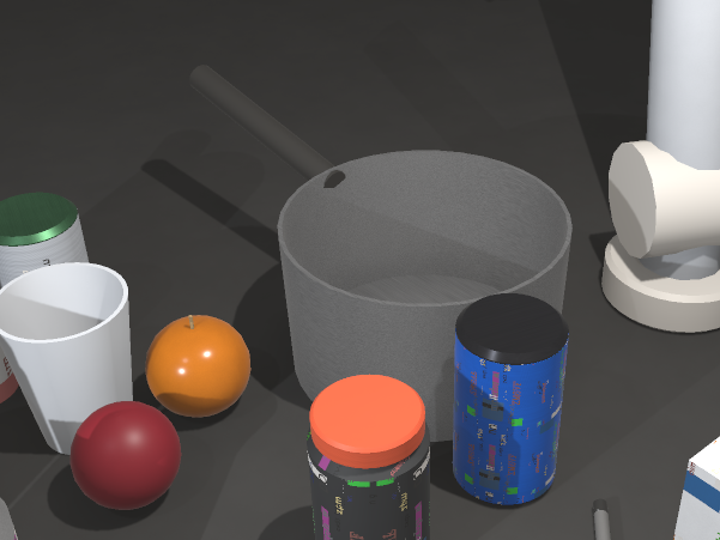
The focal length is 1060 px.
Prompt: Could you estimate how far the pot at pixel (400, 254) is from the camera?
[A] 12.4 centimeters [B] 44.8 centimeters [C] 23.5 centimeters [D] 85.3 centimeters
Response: [D] 85.3 centimeters

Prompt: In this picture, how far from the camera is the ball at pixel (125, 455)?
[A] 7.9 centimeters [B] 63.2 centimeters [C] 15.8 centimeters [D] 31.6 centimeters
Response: [B] 63.2 centimeters

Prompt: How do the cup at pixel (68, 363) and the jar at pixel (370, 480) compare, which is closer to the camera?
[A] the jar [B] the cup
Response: [A] the jar

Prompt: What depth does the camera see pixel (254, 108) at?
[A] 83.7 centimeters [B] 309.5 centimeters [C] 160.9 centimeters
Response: [A] 83.7 centimeters

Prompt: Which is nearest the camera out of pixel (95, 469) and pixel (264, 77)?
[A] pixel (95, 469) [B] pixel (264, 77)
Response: [A] pixel (95, 469)

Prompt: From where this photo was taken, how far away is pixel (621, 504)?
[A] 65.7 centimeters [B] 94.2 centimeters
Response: [A] 65.7 centimeters

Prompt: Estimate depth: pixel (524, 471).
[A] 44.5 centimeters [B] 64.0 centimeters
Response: [B] 64.0 centimeters

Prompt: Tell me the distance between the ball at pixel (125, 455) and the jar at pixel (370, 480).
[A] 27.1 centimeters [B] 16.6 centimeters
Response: [B] 16.6 centimeters

